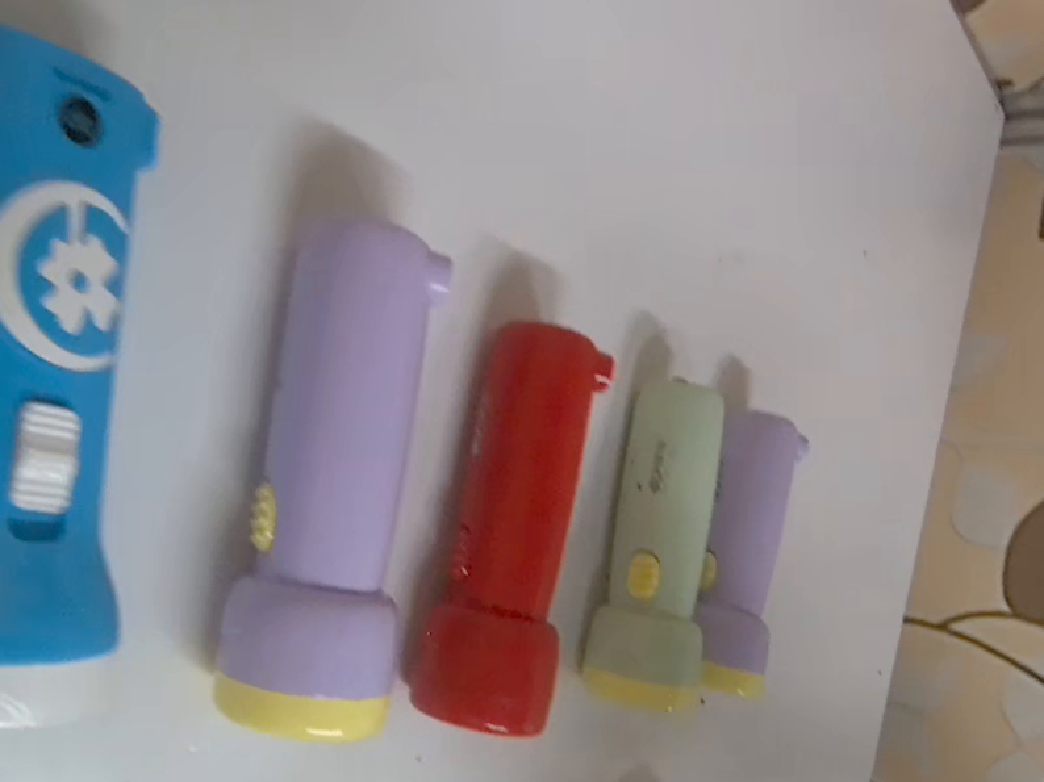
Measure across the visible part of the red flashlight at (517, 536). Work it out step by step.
Real span ≈ 11.9 cm
Edge pixels: (470, 728), (568, 330)
Span in pixels = √((568 - 470)² + (728 - 330)²) = 410 px
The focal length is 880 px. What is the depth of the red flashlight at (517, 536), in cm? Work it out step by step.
Distance from the camera = focal length × real span / span in pixels = 880 × 11.9 / 410 = 25.5 cm
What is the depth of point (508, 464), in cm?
27.5
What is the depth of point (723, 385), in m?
0.422
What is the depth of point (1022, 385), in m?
0.734
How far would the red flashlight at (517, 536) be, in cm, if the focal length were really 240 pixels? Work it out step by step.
Distance from the camera = focal length × real span / span in pixels = 240 × 11.9 / 410 = 7.0 cm
